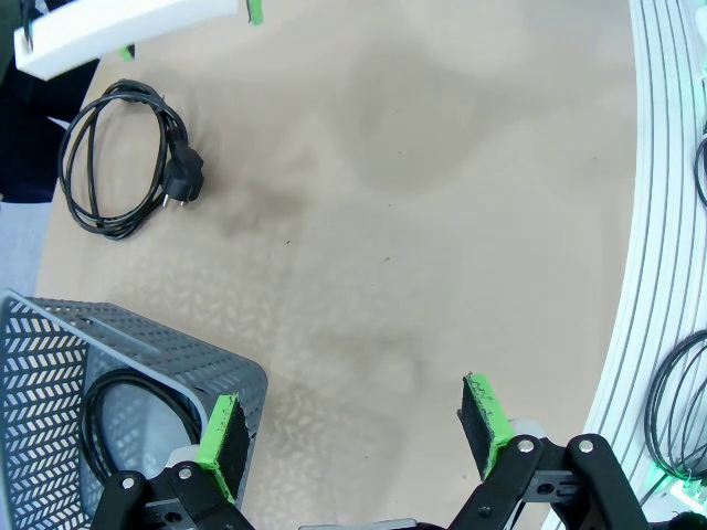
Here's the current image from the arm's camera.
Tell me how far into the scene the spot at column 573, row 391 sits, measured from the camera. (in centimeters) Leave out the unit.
30.3
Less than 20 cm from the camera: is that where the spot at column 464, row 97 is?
No
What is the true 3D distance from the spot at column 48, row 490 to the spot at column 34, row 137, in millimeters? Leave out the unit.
471
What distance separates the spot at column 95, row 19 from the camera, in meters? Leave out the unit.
0.076
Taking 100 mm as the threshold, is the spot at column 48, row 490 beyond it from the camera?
Yes
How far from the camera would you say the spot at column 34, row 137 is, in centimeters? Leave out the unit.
41.0
